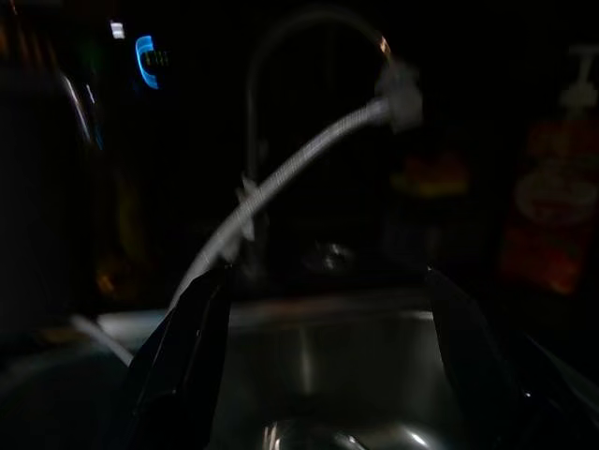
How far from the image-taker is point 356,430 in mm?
455

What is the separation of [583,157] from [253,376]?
42.8 cm

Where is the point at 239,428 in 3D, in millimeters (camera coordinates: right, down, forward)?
(-70, 238, 433)

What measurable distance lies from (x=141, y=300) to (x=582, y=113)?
0.527 m

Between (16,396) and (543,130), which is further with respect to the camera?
(543,130)

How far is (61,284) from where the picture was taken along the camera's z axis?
0.376 meters

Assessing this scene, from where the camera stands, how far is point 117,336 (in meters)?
0.399

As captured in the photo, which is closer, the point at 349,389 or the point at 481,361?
the point at 481,361

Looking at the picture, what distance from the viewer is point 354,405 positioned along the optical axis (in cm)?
45.5

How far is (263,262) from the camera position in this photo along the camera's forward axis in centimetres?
47.6

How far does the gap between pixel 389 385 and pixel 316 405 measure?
0.090 meters

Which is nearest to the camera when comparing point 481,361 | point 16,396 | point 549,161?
point 481,361

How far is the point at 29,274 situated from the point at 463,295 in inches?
15.30

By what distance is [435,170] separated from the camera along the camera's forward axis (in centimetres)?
47.8

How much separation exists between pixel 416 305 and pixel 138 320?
318 mm

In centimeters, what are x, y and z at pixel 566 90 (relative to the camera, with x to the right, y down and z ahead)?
(29.3, -14.3, 41.9)

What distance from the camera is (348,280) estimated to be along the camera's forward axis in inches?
18.61

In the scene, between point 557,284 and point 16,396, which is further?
point 557,284

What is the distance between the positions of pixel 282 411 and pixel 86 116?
1.258 feet

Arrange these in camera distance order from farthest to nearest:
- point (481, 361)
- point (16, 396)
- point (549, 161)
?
1. point (549, 161)
2. point (16, 396)
3. point (481, 361)

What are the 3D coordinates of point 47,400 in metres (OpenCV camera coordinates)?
(-0.241, 0.172, 0.361)

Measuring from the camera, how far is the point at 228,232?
339mm

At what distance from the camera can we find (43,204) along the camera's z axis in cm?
34.2
